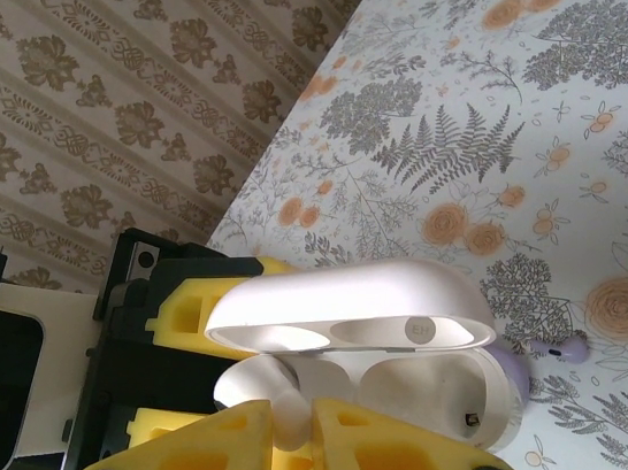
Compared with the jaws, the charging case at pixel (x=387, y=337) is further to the right in the image.
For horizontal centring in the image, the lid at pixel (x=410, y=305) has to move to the left.
